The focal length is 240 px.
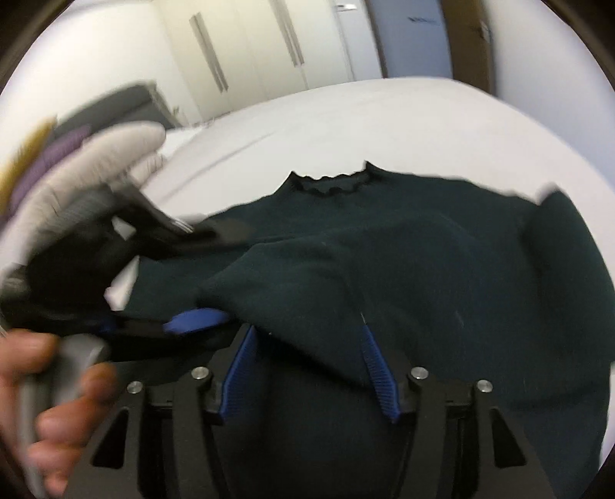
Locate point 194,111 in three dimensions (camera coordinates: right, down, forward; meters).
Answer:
(-1.142, -1.553, 1.786)

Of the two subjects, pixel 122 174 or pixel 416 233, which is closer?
pixel 416 233

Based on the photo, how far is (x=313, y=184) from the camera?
0.805ft

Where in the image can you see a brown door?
[469, 42]

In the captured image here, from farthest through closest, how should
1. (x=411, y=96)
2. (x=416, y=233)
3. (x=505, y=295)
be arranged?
(x=411, y=96)
(x=416, y=233)
(x=505, y=295)

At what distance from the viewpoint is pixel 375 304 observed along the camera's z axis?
0.448 ft

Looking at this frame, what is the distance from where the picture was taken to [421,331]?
12.2cm

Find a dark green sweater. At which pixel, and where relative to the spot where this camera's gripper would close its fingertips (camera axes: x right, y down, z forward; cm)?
(423, 261), offset (7.3, -4.0, 1.1)

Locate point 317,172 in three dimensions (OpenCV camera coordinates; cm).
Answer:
(1.1, -11.6, 27.7)

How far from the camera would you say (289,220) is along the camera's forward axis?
8.57 inches

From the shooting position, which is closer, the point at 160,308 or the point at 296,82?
the point at 160,308

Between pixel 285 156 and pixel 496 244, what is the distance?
324 mm

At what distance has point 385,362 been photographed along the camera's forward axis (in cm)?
8.8

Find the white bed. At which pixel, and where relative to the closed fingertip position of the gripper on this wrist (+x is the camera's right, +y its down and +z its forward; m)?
(346,123), offset (0.072, -0.313, 0.263)

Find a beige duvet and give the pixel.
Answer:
[88,173]

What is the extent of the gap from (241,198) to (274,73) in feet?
6.600

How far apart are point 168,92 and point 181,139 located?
125.2 centimetres

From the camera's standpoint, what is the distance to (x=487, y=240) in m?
0.131

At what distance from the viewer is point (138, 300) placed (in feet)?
0.667

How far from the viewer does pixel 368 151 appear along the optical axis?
28.4 cm

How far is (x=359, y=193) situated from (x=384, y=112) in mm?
332
